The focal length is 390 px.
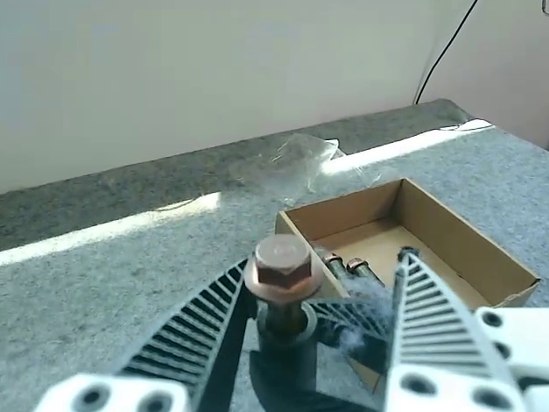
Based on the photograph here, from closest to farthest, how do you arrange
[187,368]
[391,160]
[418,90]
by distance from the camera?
1. [187,368]
2. [391,160]
3. [418,90]

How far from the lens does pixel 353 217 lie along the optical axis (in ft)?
1.301

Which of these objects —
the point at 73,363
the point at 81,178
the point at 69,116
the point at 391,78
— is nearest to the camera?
the point at 73,363

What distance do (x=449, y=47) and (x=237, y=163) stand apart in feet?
1.419

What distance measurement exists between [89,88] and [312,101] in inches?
11.70

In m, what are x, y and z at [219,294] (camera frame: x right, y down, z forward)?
(-0.016, 0.026, 0.115)

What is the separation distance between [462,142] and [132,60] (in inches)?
18.51

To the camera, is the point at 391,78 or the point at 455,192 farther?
the point at 391,78

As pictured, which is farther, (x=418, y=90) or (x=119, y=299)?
(x=418, y=90)

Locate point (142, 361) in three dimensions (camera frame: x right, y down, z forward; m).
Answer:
(-0.030, 0.035, 0.089)

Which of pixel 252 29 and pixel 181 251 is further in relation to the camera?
pixel 252 29

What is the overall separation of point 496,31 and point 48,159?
2.454ft

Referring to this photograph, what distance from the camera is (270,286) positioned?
0.368ft

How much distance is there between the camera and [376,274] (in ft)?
1.173

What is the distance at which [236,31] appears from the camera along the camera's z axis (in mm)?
453

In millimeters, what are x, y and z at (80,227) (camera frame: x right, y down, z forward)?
(-188, 21, 385)

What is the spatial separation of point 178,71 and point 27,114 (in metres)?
0.157

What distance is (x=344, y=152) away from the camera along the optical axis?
21.45 inches

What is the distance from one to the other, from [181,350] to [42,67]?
0.378 metres

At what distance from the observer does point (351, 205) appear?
38.5 cm

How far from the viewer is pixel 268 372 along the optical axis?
124 mm

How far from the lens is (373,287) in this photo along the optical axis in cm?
32.4

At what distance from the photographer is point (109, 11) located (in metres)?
0.375
